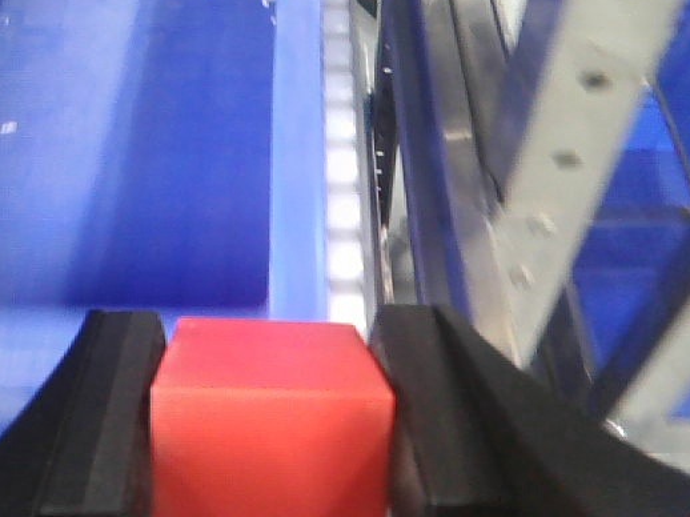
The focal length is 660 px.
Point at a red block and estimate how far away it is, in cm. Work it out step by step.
Location: (273, 411)
Endpoints: (152, 417), (392, 417)
Size in the image = 392 - 152 = 240 px
True size: about 3.3 cm
Distance = focal length * true size / size in the image = 660 * 3.3 / 240 = 9.1 cm
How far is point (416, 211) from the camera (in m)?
0.447
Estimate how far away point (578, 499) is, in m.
0.068
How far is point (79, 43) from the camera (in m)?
0.532
